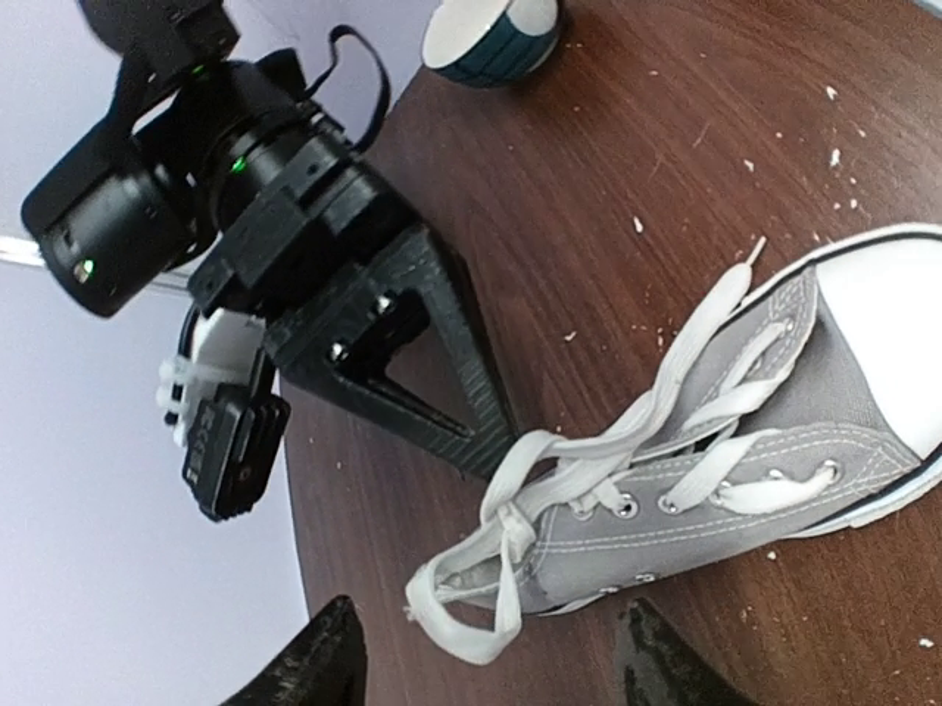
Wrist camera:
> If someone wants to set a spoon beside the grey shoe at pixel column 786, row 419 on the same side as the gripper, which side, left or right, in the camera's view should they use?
left
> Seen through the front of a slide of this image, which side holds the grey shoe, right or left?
right
